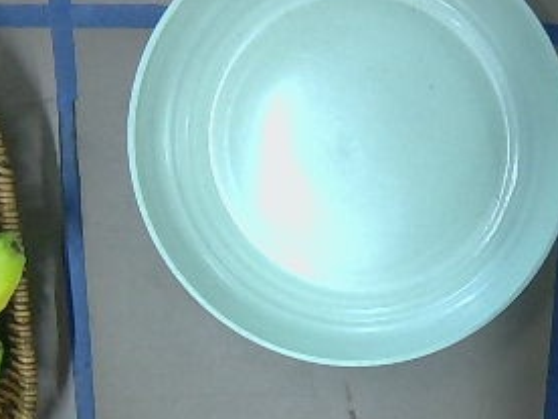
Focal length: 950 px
**How much distance separates the camera from the surface at <447, 102>?
[a] 42.8 cm
[b] 12.7 cm
[c] 23.3 cm**
a

**Find the distance between the surface at <556, 379> and the camera.
[a] 27.2 cm
[b] 16.3 cm
[c] 45.2 cm**
c

**Depth reading at the surface at <67, 379>?
[a] 17.1 cm
[b] 29.1 cm
[c] 49.6 cm**
c

**What distance separates the surface at <195, 355> from the camera?
[a] 28.8 cm
[b] 17.2 cm
[c] 48.1 cm
[d] 10.3 cm**
c

